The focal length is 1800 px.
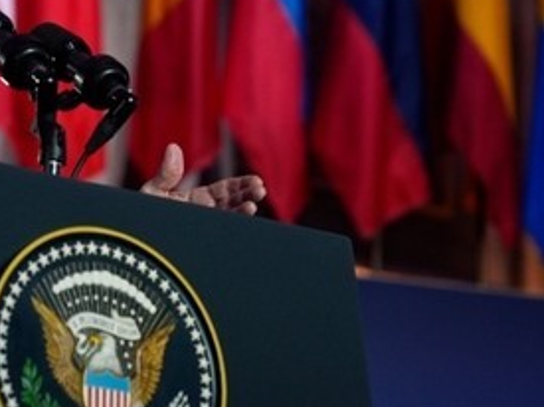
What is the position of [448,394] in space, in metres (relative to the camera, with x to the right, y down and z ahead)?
(0.57, 0.62, 5.94)

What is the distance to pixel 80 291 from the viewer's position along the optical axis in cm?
146

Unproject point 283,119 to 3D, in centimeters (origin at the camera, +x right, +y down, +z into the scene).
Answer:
(4, -28, 595)

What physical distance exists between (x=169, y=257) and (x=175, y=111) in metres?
4.34

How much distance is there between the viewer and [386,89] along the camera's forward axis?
20.1ft

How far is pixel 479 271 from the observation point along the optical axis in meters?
6.66

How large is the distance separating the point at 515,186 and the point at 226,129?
1023mm

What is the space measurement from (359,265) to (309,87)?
0.65 metres

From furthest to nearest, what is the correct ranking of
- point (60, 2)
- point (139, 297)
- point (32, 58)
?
1. point (60, 2)
2. point (32, 58)
3. point (139, 297)

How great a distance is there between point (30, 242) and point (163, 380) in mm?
157

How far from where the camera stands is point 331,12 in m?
6.35

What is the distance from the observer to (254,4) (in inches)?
236

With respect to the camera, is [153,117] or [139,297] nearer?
[139,297]

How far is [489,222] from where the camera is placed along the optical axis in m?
6.61

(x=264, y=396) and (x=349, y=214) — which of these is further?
(x=349, y=214)

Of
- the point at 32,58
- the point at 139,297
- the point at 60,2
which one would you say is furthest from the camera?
the point at 60,2

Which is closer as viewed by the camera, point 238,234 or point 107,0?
point 238,234

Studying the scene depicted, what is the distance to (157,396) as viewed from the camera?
1469 mm

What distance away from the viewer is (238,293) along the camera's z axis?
159cm

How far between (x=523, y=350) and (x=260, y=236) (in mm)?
4579

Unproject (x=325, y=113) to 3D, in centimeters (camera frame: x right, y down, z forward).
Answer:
(18, -30, 611)

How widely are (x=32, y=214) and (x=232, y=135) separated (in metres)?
4.56

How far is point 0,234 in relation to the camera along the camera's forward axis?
56.7 inches
